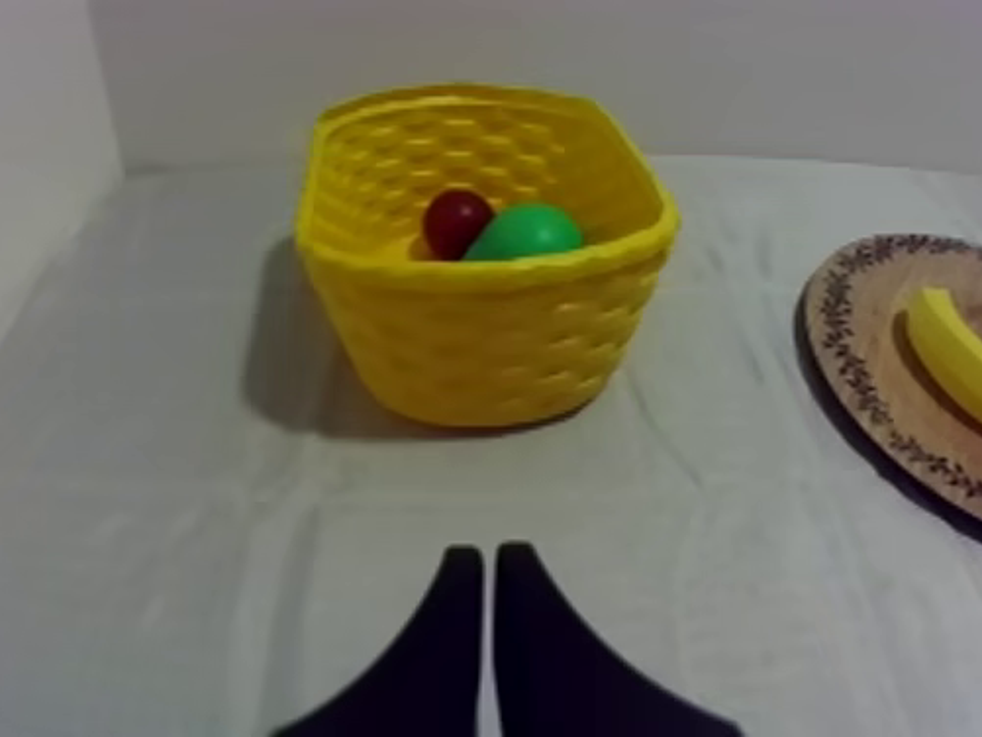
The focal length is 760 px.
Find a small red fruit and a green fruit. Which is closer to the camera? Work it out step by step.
Small red fruit: at (455, 218), depth ≈ 48.1 cm
Green fruit: at (522, 234), depth ≈ 42.0 cm
Comparison: 42.0 < 48.1
Closer: green fruit
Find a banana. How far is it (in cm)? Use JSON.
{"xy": [979, 369], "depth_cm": 36.2}
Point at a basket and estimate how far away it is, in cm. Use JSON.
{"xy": [479, 334], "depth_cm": 33.5}
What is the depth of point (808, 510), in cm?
33.5
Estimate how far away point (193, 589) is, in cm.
32.0
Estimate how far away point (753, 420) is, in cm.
38.5
